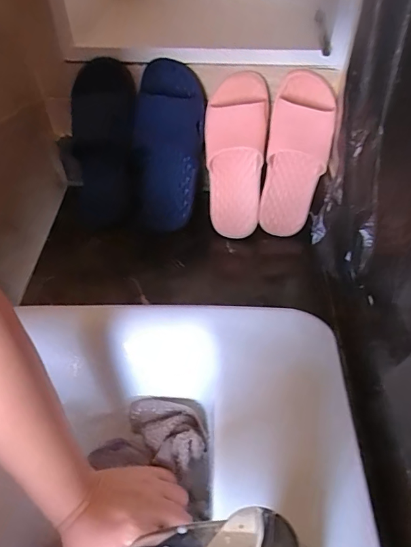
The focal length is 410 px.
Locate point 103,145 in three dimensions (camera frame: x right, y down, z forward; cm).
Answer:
(-18.5, -23.2, 74.2)

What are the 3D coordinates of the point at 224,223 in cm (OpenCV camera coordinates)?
(3.4, -8.8, 72.1)

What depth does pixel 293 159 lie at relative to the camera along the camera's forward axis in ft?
2.191

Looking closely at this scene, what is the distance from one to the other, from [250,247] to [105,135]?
326 millimetres

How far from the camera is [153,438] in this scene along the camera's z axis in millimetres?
473

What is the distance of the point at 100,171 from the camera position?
2.564ft

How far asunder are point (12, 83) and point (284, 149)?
18.93 inches

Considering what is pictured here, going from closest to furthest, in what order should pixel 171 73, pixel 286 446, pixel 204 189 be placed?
pixel 286 446, pixel 171 73, pixel 204 189

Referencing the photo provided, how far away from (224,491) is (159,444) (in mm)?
109

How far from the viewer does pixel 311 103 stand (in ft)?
2.153

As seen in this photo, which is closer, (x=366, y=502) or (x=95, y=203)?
(x=366, y=502)

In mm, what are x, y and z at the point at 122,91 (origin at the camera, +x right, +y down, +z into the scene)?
(-137, -300, 675)

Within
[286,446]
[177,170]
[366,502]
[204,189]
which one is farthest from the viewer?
[204,189]

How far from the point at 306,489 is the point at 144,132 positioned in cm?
58.0

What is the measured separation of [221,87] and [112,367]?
459mm

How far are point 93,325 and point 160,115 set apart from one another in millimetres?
372

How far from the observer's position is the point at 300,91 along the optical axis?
0.655 m

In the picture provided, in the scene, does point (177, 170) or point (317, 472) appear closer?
point (317, 472)

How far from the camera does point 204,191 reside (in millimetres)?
796

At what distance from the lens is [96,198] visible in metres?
0.828

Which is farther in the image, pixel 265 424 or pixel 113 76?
pixel 113 76

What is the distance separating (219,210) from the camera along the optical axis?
0.720 m

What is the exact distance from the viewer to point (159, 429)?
47.7cm
